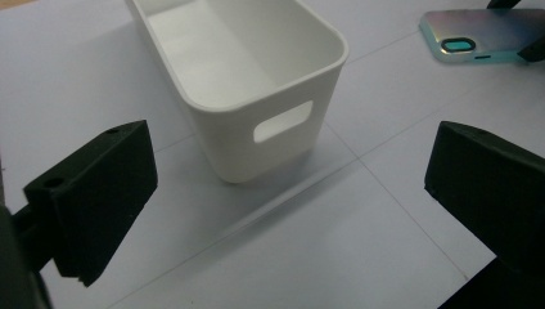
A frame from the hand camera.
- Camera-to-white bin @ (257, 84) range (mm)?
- The estimated depth of the white bin @ (257, 84) from the camera is 270 mm.
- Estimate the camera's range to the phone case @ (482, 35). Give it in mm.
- The phone case @ (482, 35) has a depth from the camera of 296 mm.
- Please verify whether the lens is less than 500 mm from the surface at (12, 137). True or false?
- true
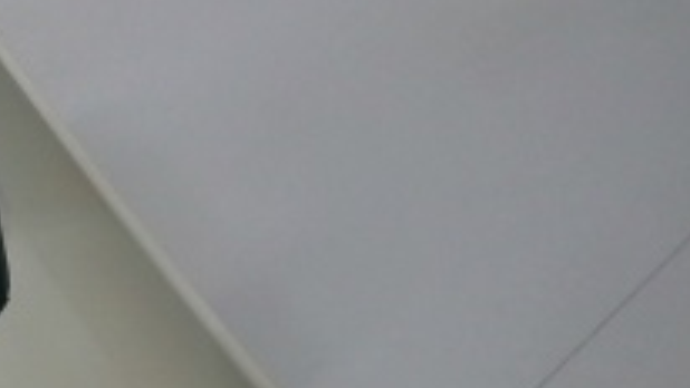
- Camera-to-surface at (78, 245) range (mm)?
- The estimated depth of the surface at (78, 245) from the camera is 197 mm.
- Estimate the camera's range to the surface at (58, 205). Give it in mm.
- The surface at (58, 205) has a depth from the camera of 193 mm.
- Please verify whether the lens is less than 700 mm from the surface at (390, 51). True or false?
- true
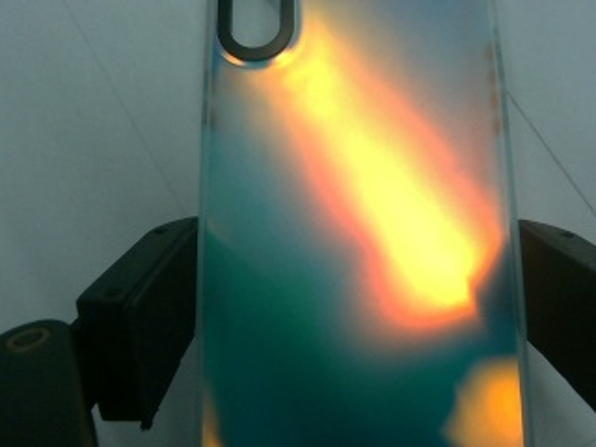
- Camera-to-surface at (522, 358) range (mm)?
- The estimated depth of the surface at (522, 358) from the camera is 77 mm.
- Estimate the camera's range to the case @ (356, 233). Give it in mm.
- The case @ (356, 233) has a depth from the camera of 82 mm.
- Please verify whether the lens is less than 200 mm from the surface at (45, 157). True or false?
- true
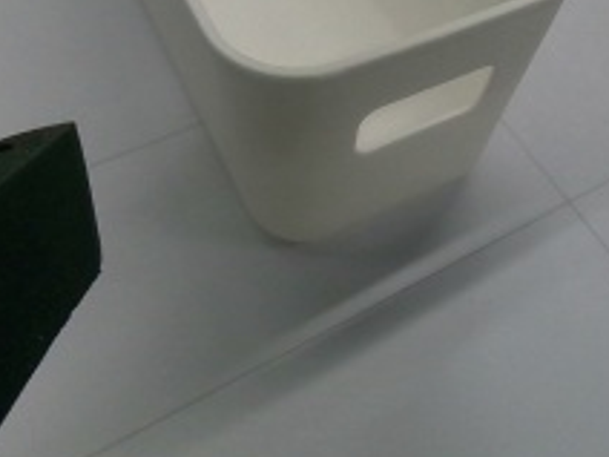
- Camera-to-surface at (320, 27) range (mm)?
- The estimated depth of the surface at (320, 27) from the camera is 258 mm.
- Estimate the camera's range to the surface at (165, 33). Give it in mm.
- The surface at (165, 33) has a depth from the camera of 227 mm.
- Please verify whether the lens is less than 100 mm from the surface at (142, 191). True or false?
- false
